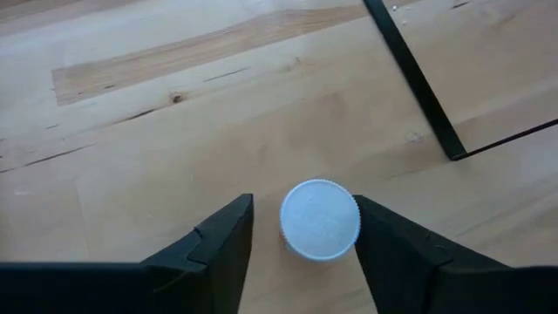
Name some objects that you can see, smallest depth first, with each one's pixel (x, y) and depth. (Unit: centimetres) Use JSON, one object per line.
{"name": "white bottle cap", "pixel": [320, 220], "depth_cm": 8.4}
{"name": "black metal bracket", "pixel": [441, 126], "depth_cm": 17.0}

